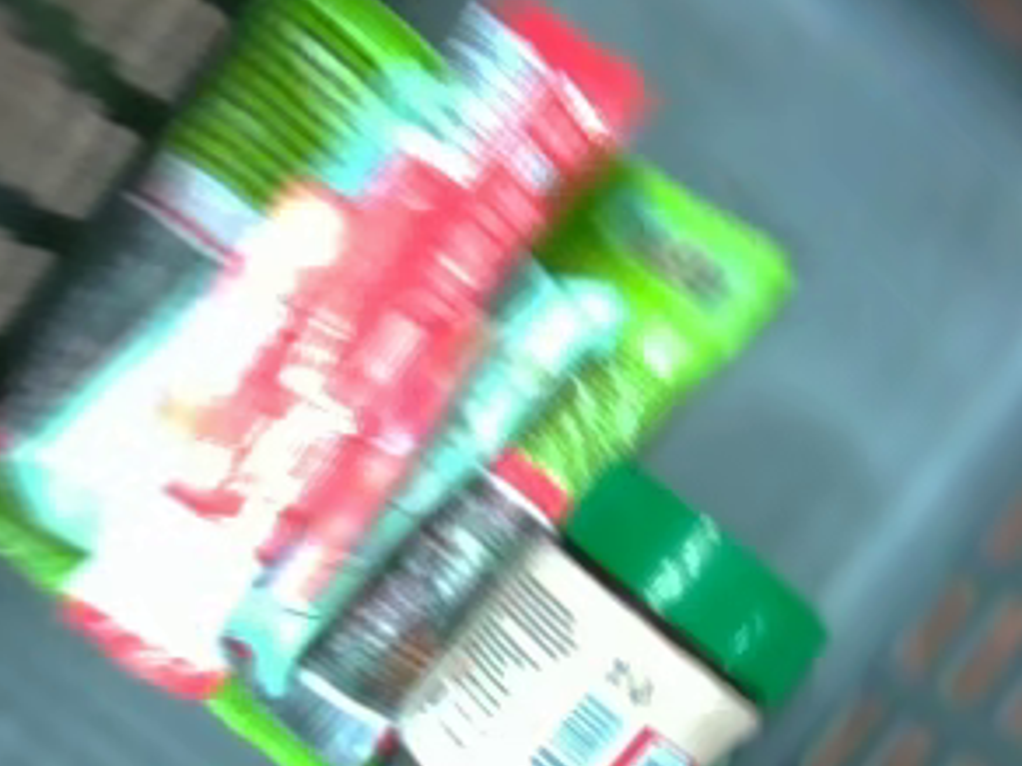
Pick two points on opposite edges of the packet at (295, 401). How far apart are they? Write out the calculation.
Physical span ≈ 15.6 cm
Edges: (126, 662), (547, 14)
Span in the image = √((547 - 126)² + (662 - 14)²) = 773 px
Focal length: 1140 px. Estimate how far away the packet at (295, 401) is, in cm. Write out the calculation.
Depth = focal length × physical span / span in the image = 1140 × 15.6 / 773 = 23.0 cm
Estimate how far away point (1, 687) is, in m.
0.307
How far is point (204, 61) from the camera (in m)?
0.274
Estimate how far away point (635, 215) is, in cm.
28.3
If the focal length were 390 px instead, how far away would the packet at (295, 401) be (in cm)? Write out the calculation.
Depth = focal length × physical span / span in the image = 390 × 15.6 / 773 = 7.9 cm
